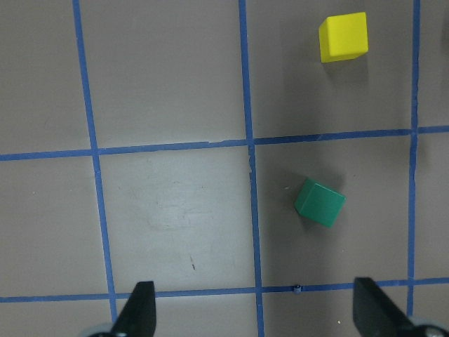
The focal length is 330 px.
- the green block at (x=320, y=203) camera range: 18.5 inches.
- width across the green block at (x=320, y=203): 2.4 inches.
